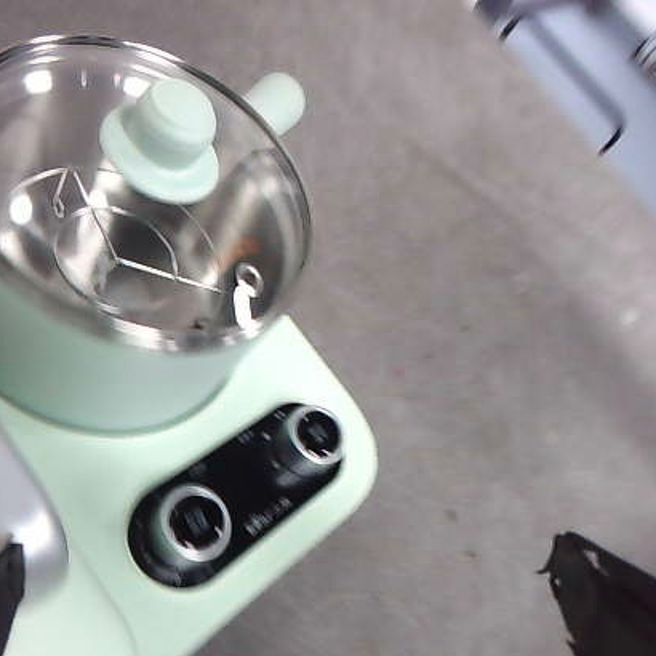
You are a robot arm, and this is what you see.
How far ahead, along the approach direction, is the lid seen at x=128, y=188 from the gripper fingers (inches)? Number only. 8.4
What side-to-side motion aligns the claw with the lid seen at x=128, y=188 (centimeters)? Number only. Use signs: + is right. -6.9
